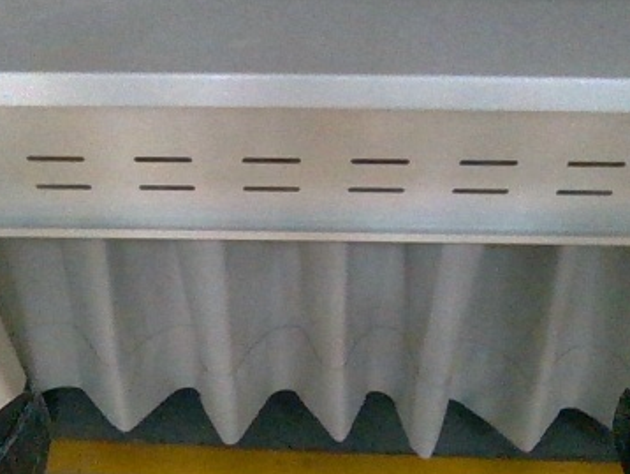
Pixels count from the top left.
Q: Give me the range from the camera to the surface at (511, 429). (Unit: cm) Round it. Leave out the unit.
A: 79
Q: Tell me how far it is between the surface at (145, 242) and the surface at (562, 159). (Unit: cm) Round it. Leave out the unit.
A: 38
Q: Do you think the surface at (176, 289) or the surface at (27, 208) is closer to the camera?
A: surface at (27, 208)
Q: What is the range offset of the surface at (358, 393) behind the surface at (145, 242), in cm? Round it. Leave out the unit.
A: 12
